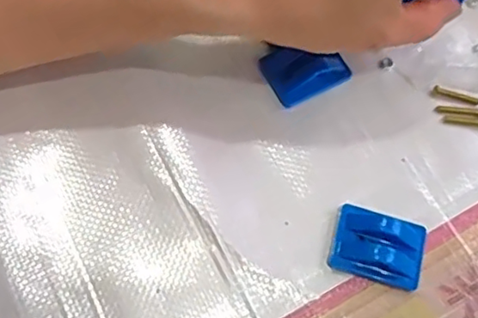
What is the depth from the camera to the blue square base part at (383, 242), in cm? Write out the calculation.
Opposite edges: (334, 233), (422, 259)
Real size parallel to the image plane ~ 4.6 cm
Apparent size = sqrt((422 - 334)**2 + (259 - 233)**2) = 92 px
Focal length ~ 600 px
Distance from the camera = focal length * real size / apparent size = 600 * 4.6 / 92 = 30.0 cm
